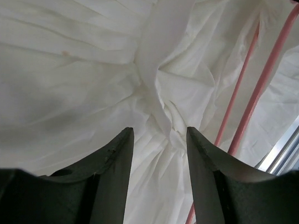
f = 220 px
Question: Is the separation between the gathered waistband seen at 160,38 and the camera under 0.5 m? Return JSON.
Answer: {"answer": true}

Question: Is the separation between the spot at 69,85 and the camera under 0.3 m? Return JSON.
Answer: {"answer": true}

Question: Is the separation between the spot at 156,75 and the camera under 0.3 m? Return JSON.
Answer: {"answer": true}

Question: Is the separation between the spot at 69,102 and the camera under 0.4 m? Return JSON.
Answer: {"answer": true}

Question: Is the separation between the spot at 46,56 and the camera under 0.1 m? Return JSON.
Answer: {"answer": false}

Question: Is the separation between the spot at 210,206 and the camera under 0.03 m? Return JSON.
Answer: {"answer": false}

